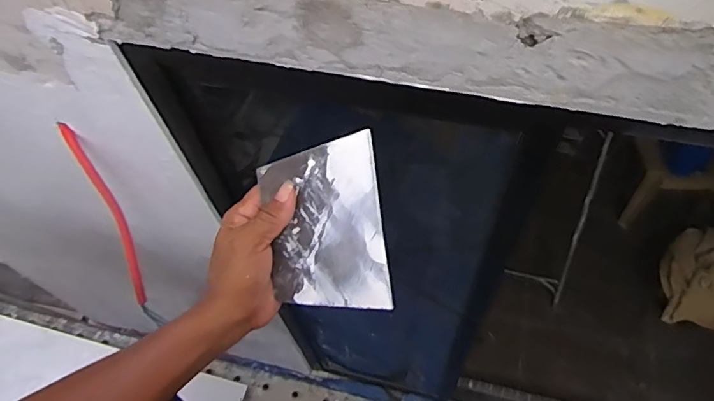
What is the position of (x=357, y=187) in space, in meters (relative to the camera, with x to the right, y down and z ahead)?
(0.000, -0.011, 0.430)

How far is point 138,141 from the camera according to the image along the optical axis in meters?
1.06

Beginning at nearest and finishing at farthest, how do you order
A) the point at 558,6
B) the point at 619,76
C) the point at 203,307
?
1. the point at 203,307
2. the point at 558,6
3. the point at 619,76

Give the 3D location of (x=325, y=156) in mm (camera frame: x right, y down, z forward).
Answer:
(-26, -37, 428)

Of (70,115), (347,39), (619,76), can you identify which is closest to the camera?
(619,76)

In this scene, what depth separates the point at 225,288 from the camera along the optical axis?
0.39m

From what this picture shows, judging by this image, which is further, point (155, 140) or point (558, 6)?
point (155, 140)

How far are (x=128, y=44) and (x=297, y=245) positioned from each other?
50.7 cm

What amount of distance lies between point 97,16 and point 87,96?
0.893ft

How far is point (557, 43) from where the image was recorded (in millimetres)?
529

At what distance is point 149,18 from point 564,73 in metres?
0.53

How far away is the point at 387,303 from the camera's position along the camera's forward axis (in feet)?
1.42

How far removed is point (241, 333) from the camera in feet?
1.37

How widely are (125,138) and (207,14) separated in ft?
1.66

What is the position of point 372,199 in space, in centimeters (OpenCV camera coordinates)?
(1.3, -0.1, 42.8)

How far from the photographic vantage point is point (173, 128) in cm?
95.1

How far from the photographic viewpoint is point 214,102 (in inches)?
35.84

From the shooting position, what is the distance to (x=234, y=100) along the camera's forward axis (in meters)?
0.95

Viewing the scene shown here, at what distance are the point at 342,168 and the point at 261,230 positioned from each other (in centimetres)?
8.6

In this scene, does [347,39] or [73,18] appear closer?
[347,39]

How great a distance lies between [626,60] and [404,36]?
23.4 centimetres

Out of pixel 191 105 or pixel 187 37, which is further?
pixel 191 105

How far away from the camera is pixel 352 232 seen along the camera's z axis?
0.43 m
